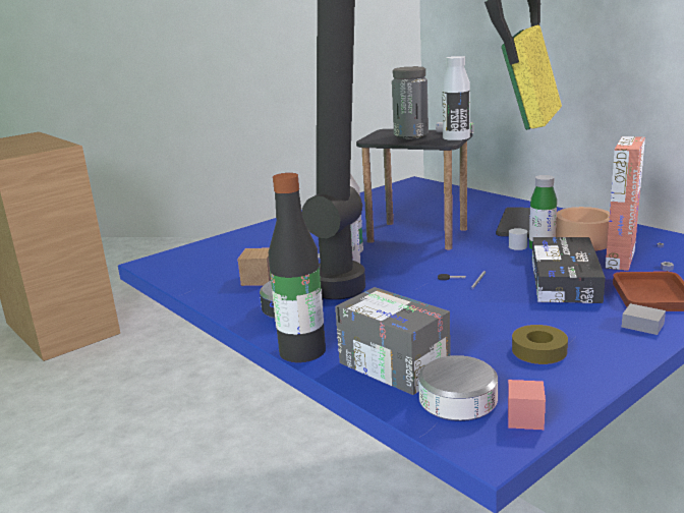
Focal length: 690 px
[INFO] Euclidean distance pixel (x=289, y=304) to the bottle at (x=456, y=100): 0.50 m.
[INFO] depth of pixel (x=452, y=377): 0.74 m.
[INFO] depth at the block at (x=643, y=319): 0.87 m.
[INFO] d_depth(the bottle at (x=456, y=100), pixel (x=663, y=312)): 0.25 m.
